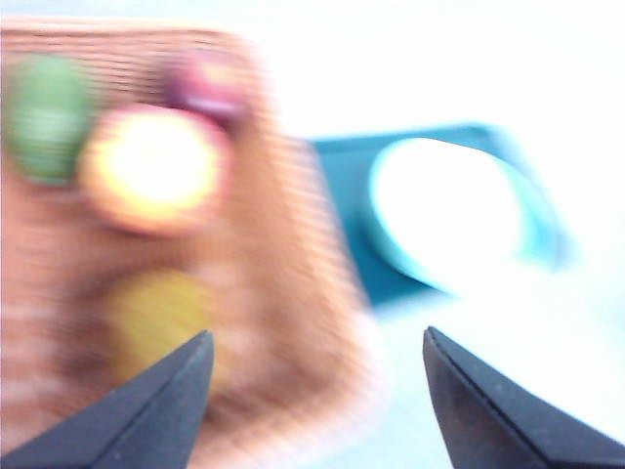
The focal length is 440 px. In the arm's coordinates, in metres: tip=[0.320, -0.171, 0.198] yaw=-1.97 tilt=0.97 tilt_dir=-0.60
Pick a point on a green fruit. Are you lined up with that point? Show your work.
Green fruit: at (44, 117)
Going straight down, the gripper lands at: (251, 428)
Error right in the image ~ -0.134 m
Error up in the image ~ 0.150 m
Image right, in the arm's axes = (cos(yaw), sin(yaw)) = (cos(-1.97), sin(-1.97)) = (-0.389, -0.921)
Image up, in the arm's axes = (-sin(yaw), cos(yaw)) = (0.921, -0.389)
Move = error right * image right + error up * image up = -0.134 * (-0.389, -0.921) + 0.150 * (0.921, -0.389) = (0.190, 0.065) m
Target = tip + move = (0.320, -0.171) + (0.190, 0.065) = (0.510, -0.106) m
Distance to move = sqrt(0.190**2 + 0.065**2) = 0.201 m
Lined up (within 0.02 m)? 0.201 >= 0.02, so no
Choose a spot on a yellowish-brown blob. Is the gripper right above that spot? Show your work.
Yellowish-brown blob: at (157, 313)
Going straight down, the gripper lands at: (251, 428)
Error right in the image ~ -0.054 m
Error up in the image ~ 0.048 m
Image right, in the arm's axes = (cos(yaw), sin(yaw)) = (cos(-1.97), sin(-1.97)) = (-0.389, -0.921)
Image up, in the arm's axes = (-sin(yaw), cos(yaw)) = (0.921, -0.389)
Move = error right * image right + error up * image up = -0.054 * (-0.389, -0.921) + 0.048 * (0.921, -0.389) = (0.065, 0.031) m
Target = tip + move = (0.320, -0.171) + (0.065, 0.031) = (0.385, -0.140) m
Distance to move = sqrt(0.065**2 + 0.031**2) = 0.072 m
Lined up (within 0.02 m)? 0.072 >= 0.02, so no
